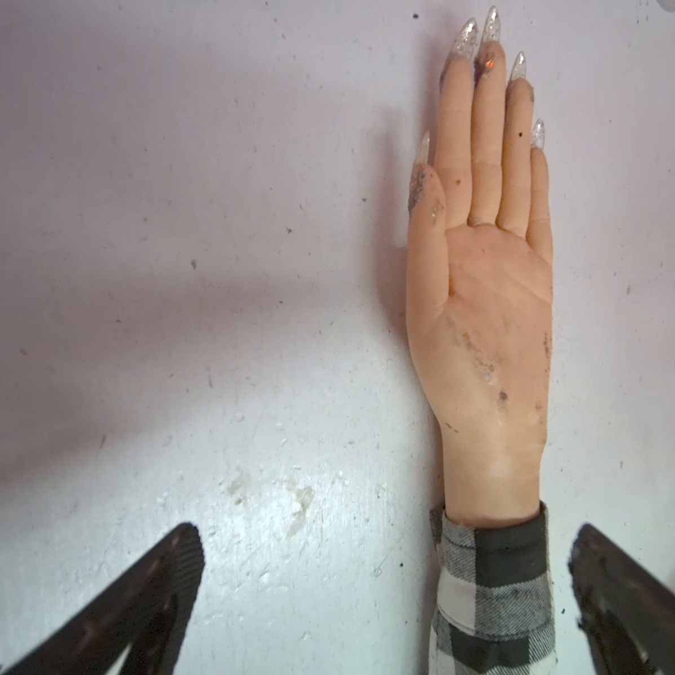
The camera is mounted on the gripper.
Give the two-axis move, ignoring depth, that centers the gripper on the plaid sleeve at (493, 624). Right by 1.9 in, then down by 3.5 in.
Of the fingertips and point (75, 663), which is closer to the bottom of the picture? Point (75, 663).
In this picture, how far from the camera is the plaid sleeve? 6.4 in.
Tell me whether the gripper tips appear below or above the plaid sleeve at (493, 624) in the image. Above.
